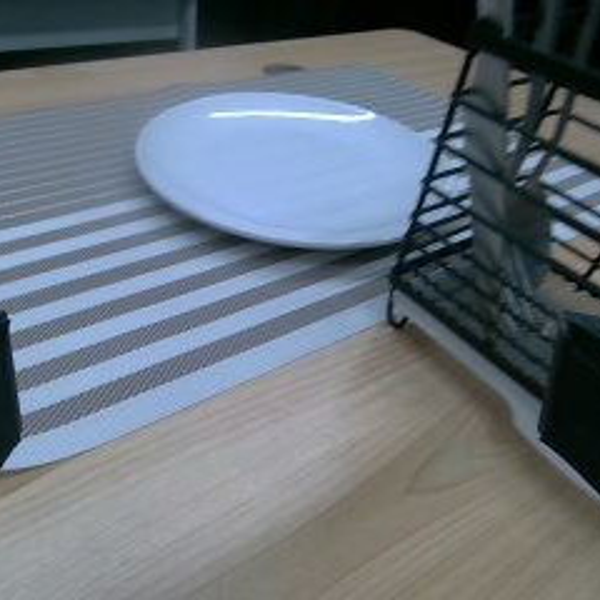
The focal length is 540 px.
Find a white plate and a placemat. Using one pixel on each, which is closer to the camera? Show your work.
White plate: at (293, 168), depth ≈ 35.7 cm
Placemat: at (163, 308), depth ≈ 25.2 cm
Compare the depths: 25.2 < 35.7
Closer to the camera: placemat
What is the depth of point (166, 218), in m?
0.309
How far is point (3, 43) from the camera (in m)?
1.651
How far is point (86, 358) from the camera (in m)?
0.225
